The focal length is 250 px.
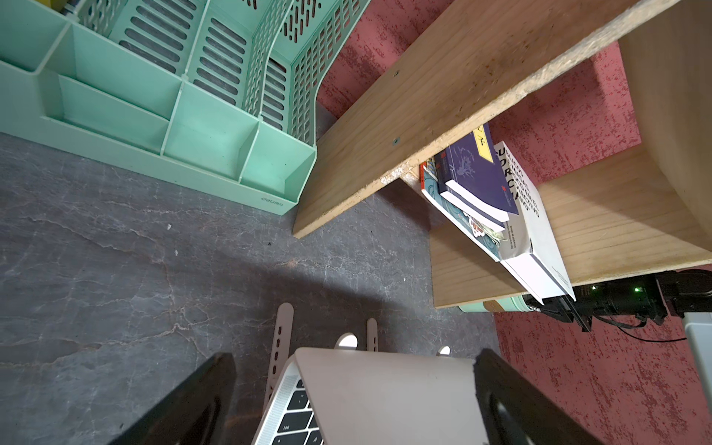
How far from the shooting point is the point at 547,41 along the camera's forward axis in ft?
0.561

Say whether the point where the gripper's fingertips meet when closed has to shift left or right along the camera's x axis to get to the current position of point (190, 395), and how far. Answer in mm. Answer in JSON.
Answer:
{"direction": "left", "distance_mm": 47}

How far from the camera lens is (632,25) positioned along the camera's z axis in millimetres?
144

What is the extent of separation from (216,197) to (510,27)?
0.353m

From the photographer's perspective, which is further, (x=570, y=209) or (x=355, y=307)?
(x=570, y=209)

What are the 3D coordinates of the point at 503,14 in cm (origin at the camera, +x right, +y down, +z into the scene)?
(13.1, -16.8, 21.7)

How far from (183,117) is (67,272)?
0.178 metres

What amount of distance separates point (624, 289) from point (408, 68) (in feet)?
1.741

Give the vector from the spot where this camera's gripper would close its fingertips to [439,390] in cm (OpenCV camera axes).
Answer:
(8.3, 10.2, 14.4)

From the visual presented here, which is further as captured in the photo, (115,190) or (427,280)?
(427,280)

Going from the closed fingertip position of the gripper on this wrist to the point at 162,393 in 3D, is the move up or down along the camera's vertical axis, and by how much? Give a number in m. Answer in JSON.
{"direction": "down", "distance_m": 0.101}

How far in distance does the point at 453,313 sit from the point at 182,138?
0.646 meters

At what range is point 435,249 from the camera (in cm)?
64.1

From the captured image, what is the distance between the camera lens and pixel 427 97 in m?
0.255

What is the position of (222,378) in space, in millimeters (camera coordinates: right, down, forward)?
(-46, 52, 88)

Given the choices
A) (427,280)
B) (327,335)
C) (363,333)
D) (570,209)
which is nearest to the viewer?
(327,335)

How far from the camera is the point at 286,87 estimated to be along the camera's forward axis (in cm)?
47.9

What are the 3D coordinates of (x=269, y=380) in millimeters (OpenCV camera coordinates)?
(-100, 177, 294)

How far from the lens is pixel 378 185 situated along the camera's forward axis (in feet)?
0.895

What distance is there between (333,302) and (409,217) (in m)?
0.333

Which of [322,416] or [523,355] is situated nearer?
[322,416]

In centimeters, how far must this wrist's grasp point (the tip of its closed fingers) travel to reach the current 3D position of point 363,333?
34.8

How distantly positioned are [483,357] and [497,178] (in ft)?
0.980

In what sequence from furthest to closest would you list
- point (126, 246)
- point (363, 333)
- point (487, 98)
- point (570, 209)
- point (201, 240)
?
point (570, 209)
point (363, 333)
point (201, 240)
point (126, 246)
point (487, 98)

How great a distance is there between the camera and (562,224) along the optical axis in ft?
1.487

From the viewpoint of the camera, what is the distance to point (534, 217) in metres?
0.397

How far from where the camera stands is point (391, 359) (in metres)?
0.243
